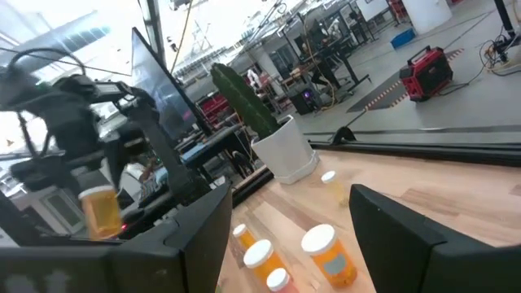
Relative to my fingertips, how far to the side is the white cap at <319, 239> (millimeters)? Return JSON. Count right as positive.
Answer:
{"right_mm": 57}
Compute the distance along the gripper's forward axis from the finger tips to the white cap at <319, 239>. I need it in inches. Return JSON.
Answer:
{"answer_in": 6.3}
